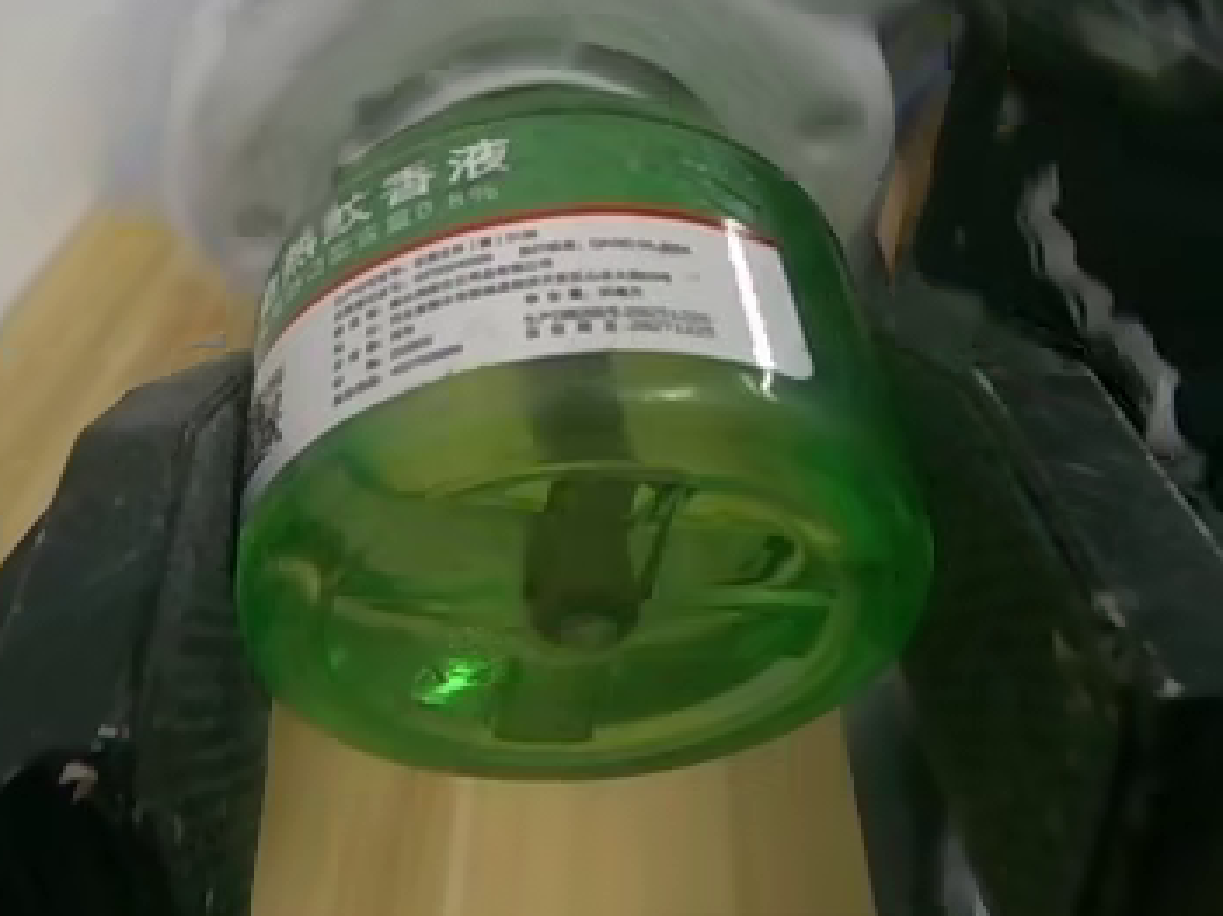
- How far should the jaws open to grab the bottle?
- The breadth of the bottle is about 3.7 centimeters.
